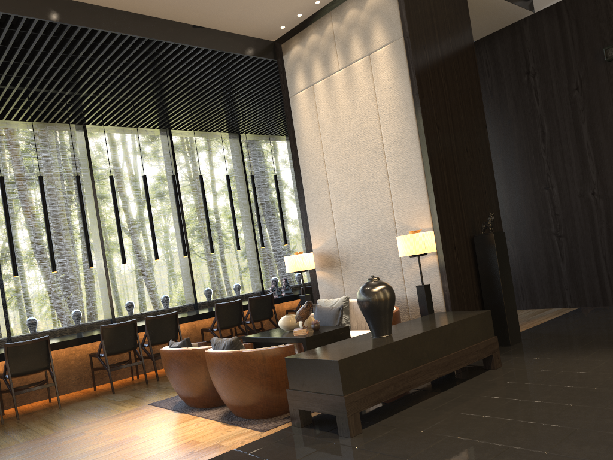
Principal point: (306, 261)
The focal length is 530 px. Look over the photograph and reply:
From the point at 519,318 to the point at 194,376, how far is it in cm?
469

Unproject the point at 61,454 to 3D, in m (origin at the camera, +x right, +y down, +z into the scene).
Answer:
(-1.91, 1.51, 4.14)

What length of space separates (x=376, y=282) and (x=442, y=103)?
2.57 metres

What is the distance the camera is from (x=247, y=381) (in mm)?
4141

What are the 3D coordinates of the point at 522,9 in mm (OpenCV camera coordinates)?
(2972, -3452, 7278)

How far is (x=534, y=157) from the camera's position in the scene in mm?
7669

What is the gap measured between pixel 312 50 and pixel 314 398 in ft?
15.0

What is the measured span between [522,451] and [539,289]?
18.1 feet

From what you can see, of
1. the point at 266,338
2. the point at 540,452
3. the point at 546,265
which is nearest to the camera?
the point at 540,452

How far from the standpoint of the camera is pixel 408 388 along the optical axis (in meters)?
3.90

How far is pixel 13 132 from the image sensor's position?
64.9 ft

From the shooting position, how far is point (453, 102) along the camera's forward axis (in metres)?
5.86

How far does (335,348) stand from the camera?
156 inches

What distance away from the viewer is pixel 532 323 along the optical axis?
22.1 feet

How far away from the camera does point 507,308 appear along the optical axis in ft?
18.3

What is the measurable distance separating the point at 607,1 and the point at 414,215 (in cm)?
402

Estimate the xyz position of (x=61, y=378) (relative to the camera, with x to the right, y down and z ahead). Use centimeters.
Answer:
(-313, 150, 679)

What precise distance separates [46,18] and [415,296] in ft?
15.4

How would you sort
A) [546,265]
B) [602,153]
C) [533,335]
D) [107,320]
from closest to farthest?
[533,335]
[602,153]
[546,265]
[107,320]

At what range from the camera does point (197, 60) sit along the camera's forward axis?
6.68m

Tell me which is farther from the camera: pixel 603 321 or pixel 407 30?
pixel 603 321

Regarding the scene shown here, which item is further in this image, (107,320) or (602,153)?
(107,320)

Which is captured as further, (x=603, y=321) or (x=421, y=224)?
(x=603, y=321)
